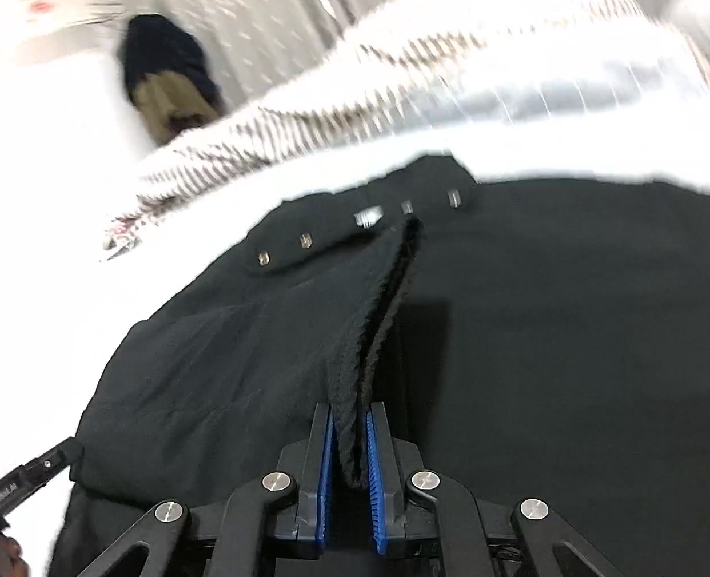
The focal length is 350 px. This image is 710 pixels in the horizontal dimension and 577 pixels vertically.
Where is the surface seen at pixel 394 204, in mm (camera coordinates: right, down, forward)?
(38, -80, 330)

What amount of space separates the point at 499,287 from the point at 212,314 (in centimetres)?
22.0

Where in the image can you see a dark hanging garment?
[167, 70]

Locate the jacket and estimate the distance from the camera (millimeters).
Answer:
[579,350], 152 millimeters

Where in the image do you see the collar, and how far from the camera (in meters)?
(362, 230), 0.301 meters

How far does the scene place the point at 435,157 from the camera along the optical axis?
37.2 cm

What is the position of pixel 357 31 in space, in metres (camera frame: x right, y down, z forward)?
(0.006, -0.576, 0.636)

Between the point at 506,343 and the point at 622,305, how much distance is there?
0.077 m

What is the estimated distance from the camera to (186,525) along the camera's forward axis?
0.186 feet

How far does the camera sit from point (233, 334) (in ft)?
0.807

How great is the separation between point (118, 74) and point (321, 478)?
8.282 feet

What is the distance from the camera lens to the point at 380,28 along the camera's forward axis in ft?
1.963

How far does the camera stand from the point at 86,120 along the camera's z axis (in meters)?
1.322

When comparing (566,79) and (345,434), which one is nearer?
(345,434)

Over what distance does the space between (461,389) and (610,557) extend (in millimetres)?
108

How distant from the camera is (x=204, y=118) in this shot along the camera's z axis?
5.864 ft

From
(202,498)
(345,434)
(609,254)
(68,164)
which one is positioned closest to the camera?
(345,434)

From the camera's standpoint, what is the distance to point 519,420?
5.43 inches

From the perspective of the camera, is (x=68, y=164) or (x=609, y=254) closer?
(x=609, y=254)

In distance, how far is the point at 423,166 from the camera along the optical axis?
1.191 ft
